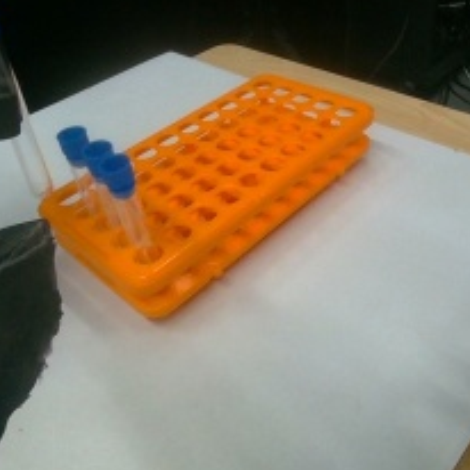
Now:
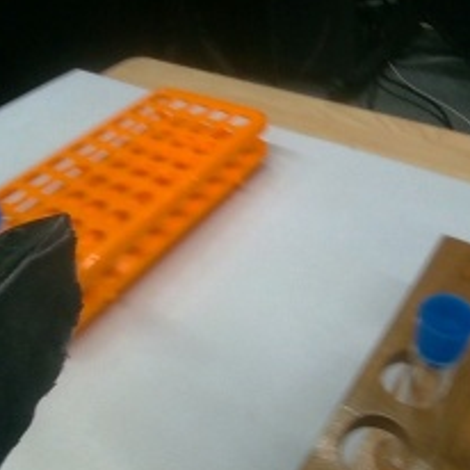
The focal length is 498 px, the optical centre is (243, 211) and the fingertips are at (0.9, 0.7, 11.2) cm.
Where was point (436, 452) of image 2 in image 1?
out of view
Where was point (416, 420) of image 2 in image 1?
out of view
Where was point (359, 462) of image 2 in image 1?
out of view
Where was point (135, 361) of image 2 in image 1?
[240, 338]
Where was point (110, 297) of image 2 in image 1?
[217, 275]
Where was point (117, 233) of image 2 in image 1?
[224, 214]
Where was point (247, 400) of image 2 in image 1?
[354, 390]
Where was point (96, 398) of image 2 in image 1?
[204, 370]
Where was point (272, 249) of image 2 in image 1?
[375, 244]
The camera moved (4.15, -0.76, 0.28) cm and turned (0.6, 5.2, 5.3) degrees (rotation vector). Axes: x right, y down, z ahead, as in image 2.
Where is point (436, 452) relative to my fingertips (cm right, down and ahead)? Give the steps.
Same point in image 1: out of view, so can't triangulate
Depth by eye ≈ 15.2 cm
Right of the camera ≈ 6.0 cm
Down from the camera ≈ 7.5 cm
Offset = (right, down, depth) − fingertips = (6.0, 7.5, 15.2) − (0.9, 0.7, 11.2) = (5.1, 6.8, 4.0) cm
Is that point where the fingertips would close? no
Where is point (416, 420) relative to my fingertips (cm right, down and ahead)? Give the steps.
Same point in image 1: out of view, so can't triangulate
Depth by eye ≈ 15.9 cm
Right of the camera = (x − centre x) × depth / focal length = (416 − 243) × 15.9 / 498 = 5.5 cm
Down from the camera = (y − centre y) × depth / focal length = (420 − 211) × 15.9 / 498 = 6.7 cm
Offset = (right, down, depth) − fingertips = (5.5, 6.7, 15.9) − (0.9, 0.7, 11.2) = (4.6, 6.0, 4.7) cm
Is that point where the fingertips would close? no
